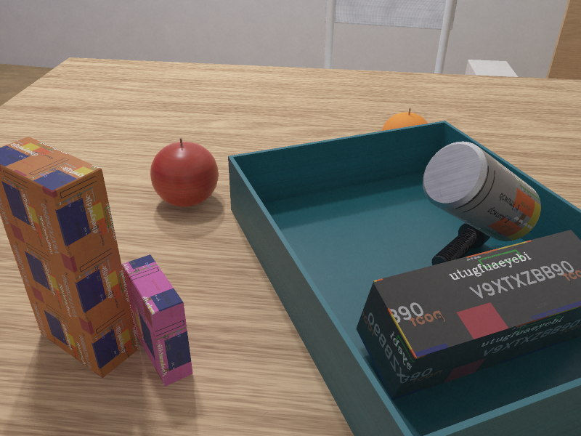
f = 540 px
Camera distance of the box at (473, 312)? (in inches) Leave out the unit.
16.3

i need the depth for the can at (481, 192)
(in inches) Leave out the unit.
18.9

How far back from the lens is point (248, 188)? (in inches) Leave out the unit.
22.5

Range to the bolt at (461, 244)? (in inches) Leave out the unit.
22.5

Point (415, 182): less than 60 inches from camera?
yes

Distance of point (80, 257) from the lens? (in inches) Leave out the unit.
15.4

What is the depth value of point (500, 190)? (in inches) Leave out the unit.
19.4

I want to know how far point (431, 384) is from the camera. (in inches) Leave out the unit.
17.4

